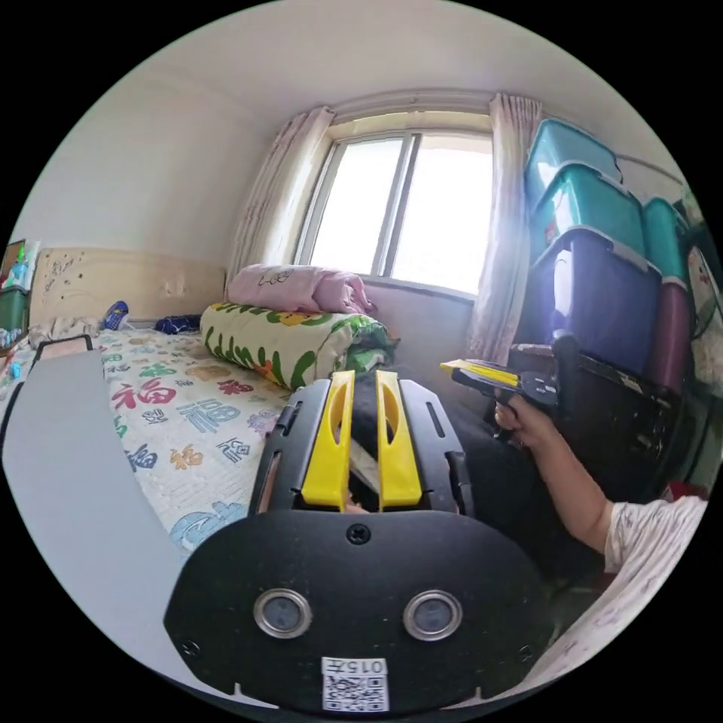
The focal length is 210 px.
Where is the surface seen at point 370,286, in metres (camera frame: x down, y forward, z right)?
(-0.750, 1.846, 0.065)

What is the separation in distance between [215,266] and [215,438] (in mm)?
2988

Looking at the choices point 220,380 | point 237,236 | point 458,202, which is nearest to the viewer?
point 220,380

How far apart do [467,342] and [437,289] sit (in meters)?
0.554

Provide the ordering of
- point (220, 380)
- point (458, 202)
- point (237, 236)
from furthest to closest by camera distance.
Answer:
1. point (237, 236)
2. point (458, 202)
3. point (220, 380)

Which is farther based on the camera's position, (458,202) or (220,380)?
(458,202)

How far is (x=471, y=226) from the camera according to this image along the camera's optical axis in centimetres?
156.4

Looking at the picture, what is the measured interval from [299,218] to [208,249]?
139.0 cm

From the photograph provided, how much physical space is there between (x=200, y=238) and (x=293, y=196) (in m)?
1.435

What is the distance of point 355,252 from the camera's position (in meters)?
2.170

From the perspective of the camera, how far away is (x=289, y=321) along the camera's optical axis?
112.8cm

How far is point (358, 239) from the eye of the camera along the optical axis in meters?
2.136

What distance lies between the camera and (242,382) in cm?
109.6

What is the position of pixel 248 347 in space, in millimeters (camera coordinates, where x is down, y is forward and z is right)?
(-128, 1146, -679)

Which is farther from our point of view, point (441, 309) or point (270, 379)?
point (441, 309)

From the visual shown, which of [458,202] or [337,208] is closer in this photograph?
[458,202]

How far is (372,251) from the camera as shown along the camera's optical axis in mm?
2079

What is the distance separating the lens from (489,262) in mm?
1240

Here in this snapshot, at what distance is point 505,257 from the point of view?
1.138 meters

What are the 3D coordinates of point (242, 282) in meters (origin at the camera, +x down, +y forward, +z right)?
(-0.711, 1.501, -0.989)

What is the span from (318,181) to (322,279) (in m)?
2.261

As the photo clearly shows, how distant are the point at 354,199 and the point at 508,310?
7.084 feet

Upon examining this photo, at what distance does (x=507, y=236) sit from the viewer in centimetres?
110.6
